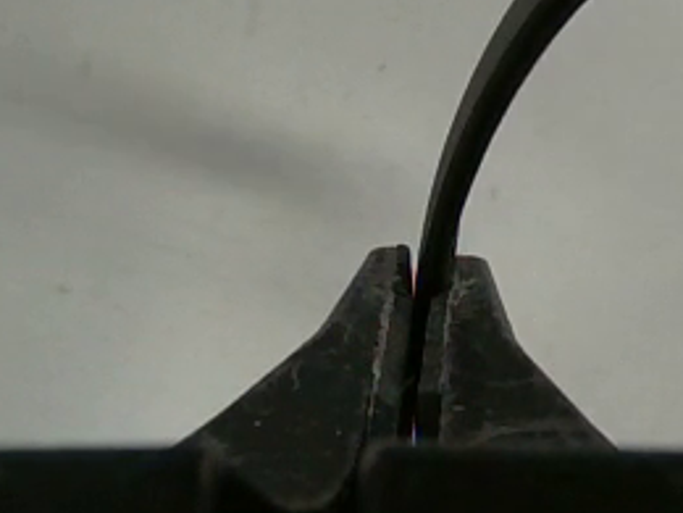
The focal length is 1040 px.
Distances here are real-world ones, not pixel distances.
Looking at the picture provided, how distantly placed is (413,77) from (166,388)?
0.509 ft

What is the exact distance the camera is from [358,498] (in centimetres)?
4.5

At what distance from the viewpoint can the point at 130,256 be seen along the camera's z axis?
1.295 ft

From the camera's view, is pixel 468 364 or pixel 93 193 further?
pixel 93 193

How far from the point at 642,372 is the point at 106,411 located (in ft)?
0.731

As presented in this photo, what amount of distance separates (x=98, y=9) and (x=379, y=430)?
0.335 m

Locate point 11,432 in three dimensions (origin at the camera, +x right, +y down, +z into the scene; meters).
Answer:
(-0.114, 0.061, 0.385)

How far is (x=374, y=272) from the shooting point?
5.27 inches

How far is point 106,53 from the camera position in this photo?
393 mm

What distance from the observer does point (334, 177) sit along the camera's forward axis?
0.414 m

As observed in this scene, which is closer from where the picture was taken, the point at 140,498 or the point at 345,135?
the point at 140,498

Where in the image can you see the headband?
[518, 61]

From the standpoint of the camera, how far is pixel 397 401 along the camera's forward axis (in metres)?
0.096

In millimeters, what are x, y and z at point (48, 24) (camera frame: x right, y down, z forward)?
(-106, -85, 388)

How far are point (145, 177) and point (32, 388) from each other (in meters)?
0.084

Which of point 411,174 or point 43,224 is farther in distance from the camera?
point 411,174

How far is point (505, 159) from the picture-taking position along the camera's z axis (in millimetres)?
432

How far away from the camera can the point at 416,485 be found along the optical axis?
36 mm
